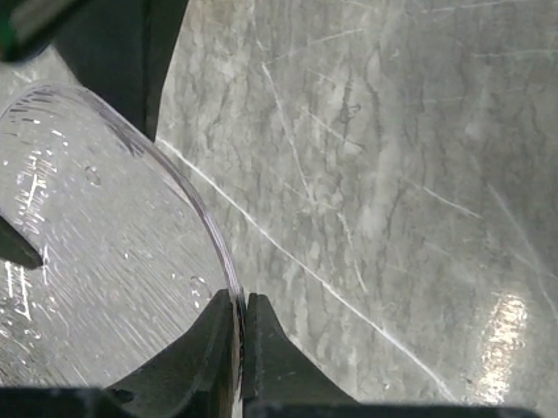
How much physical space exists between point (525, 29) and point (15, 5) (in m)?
0.21

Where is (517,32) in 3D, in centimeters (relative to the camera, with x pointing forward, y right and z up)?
(23.2, 10.5, 7.7)

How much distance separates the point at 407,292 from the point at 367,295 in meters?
0.02

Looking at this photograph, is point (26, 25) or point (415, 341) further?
point (415, 341)

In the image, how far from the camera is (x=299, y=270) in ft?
0.99

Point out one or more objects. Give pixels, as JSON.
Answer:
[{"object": "clear ribbed glass plate", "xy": [98, 241]}]

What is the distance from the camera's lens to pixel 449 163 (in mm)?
250

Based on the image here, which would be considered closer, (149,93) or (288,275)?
(149,93)

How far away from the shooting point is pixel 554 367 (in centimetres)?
22.0

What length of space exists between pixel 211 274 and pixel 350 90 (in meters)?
0.16

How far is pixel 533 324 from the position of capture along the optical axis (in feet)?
0.74

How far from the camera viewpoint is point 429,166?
25.6cm

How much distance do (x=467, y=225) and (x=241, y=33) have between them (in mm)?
185

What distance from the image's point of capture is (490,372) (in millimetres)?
236

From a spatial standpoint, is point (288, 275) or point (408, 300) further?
point (288, 275)

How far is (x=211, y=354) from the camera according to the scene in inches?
3.68

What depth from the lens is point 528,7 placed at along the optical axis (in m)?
0.23

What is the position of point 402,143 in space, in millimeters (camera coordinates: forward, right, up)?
(265, 62, 32)
